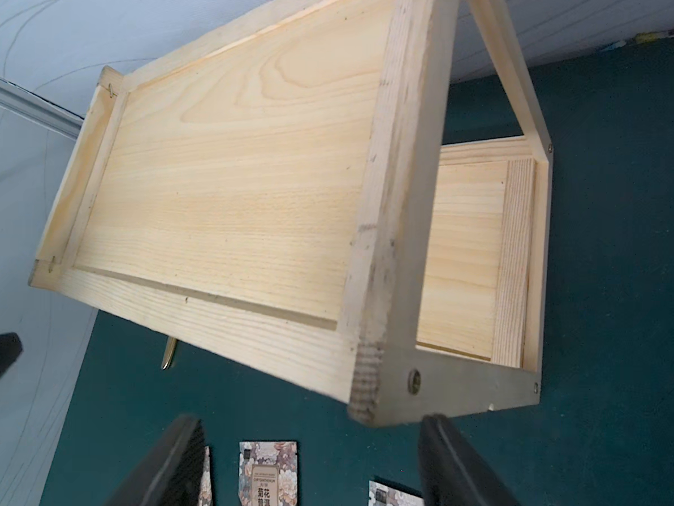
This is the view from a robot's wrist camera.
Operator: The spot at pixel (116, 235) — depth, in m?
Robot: Roughly 0.247 m
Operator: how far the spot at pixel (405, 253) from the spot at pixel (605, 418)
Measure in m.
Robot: Roughly 0.226 m
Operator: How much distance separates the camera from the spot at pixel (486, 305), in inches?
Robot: Roughly 11.8 in
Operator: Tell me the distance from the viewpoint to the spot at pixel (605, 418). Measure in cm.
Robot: Roughly 26.5 cm
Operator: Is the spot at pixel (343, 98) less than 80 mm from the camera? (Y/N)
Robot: N
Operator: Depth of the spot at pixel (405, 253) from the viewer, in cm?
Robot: Roughly 12.2 cm
